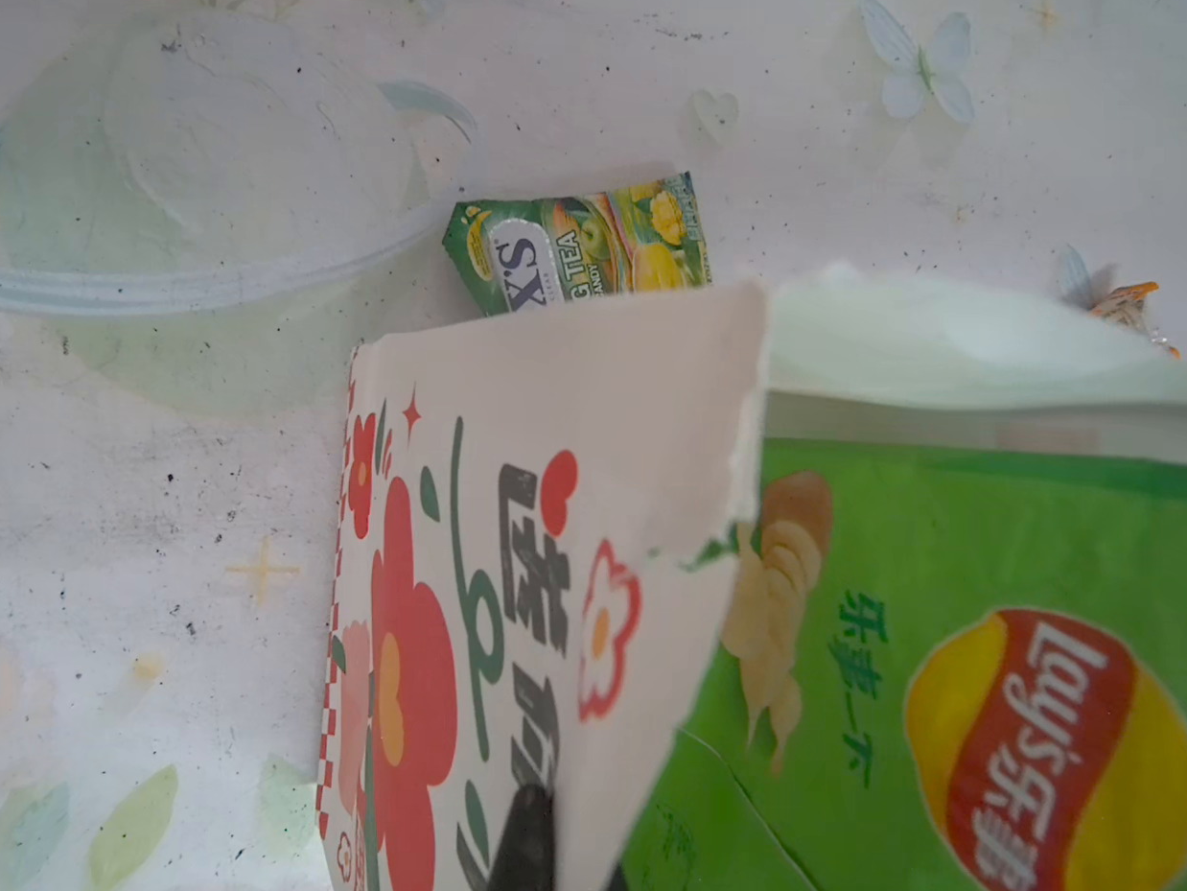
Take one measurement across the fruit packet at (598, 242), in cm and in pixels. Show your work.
Physical size: about 14.5 cm
Endpoints: (453, 261), (700, 229)
Size in the image = sqrt((700 - 453)^2 + (261 - 229)^2) = 249 px
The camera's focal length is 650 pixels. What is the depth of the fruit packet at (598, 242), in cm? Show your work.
Depth = focal length * physical size / size in the image = 650 * 14.5 / 249 = 37.9 cm
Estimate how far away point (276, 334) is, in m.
0.33
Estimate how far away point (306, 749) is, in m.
0.32
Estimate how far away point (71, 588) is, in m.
0.30
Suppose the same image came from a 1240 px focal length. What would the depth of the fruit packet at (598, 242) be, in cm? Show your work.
Depth = focal length * physical size / size in the image = 1240 * 14.5 / 249 = 72.2 cm
